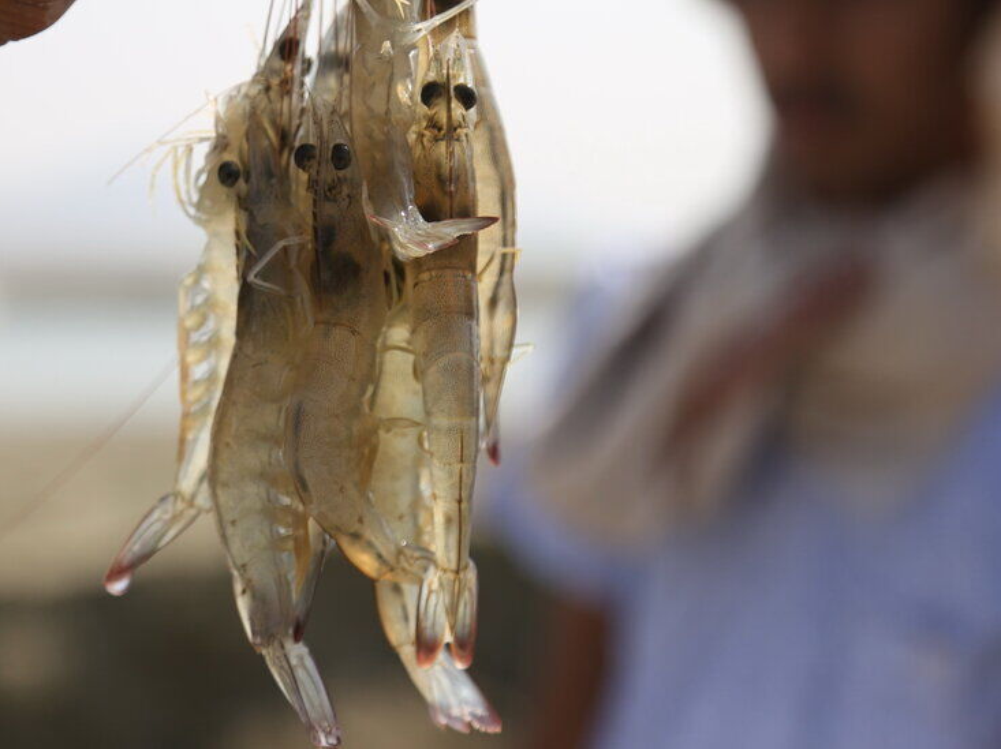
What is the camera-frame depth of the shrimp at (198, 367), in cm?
46.4
